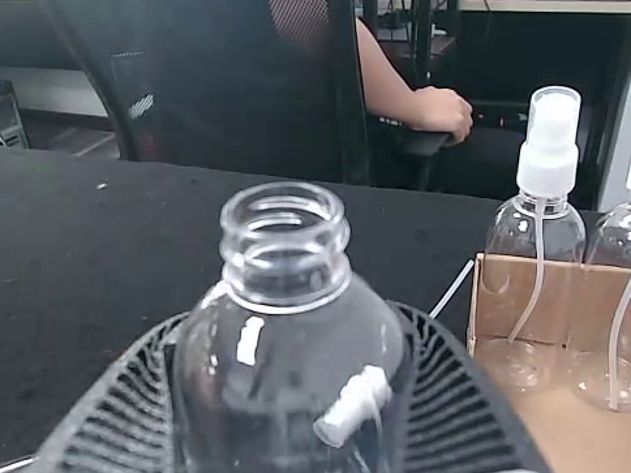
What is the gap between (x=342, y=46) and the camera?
73.2 centimetres

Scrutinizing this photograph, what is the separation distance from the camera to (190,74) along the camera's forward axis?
0.784 metres

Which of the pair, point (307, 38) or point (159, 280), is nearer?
point (159, 280)

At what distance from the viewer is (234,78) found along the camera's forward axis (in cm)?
77.6

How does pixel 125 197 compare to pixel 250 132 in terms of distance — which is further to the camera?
pixel 250 132

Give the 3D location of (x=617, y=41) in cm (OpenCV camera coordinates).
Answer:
(95.8, -62.1, 186.1)

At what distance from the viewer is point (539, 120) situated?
259mm

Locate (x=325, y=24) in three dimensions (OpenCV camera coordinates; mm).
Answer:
(12, -259, 714)

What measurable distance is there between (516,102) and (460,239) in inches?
66.08

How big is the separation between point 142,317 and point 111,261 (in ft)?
0.264

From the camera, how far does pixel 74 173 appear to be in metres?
0.591

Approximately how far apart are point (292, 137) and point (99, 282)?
1.453 feet

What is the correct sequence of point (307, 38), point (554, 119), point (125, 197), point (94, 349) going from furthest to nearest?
point (307, 38) → point (125, 197) → point (94, 349) → point (554, 119)

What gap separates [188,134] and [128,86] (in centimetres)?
10.2

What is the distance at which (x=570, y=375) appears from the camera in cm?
30.8

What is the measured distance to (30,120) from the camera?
267.9 cm

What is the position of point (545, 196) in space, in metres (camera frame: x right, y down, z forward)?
(0.104, -0.018, 0.267)

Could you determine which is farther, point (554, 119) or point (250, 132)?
point (250, 132)

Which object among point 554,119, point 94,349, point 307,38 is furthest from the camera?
point 307,38

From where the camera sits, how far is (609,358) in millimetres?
285

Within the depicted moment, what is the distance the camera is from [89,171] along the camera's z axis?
59.3 cm

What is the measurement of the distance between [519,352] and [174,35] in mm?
615

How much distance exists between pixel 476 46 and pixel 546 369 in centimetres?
179.1
